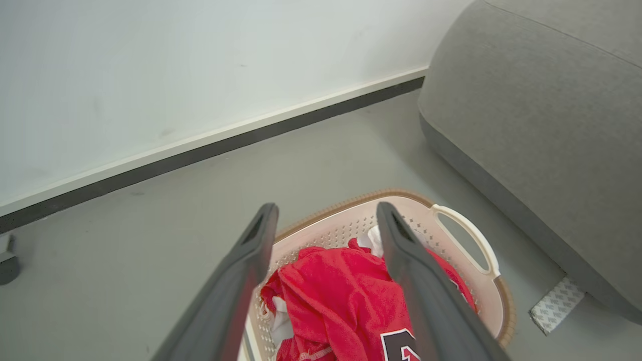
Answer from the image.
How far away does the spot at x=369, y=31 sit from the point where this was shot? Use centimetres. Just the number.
57.4
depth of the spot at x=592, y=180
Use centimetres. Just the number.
29.8
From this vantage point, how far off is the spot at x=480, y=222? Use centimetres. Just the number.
49.9
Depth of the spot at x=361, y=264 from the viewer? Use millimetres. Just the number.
314
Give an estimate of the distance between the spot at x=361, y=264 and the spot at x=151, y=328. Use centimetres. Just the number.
36.6
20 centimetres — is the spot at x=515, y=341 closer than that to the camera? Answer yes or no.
no
